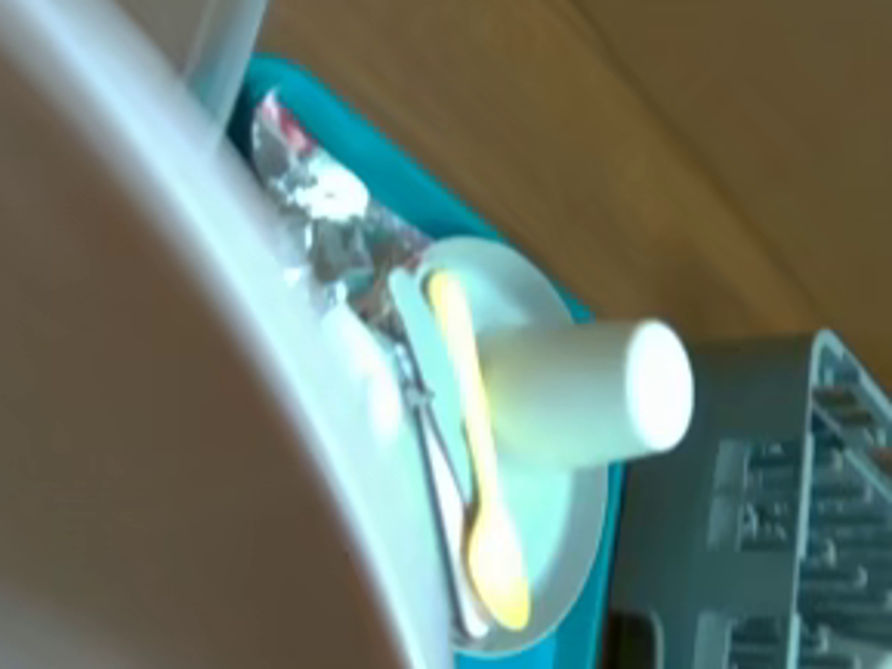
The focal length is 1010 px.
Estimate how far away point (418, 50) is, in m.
0.473
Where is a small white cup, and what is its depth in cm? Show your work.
Location: (587, 380)
Endpoints: (492, 403), (692, 384)
Size in pixels = sqrt((692 - 492)^2 + (403 - 384)^2) = 201 px
Actual size ≈ 8.9 cm
Depth = focal length * actual size / size in pixels = 1010 * 8.9 / 201 = 44.7 cm
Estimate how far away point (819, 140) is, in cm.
63.9
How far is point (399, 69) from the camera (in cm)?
46.0
